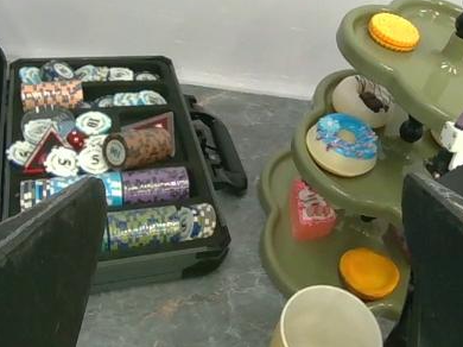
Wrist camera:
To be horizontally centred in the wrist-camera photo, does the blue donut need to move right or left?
left
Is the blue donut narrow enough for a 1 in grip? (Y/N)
N
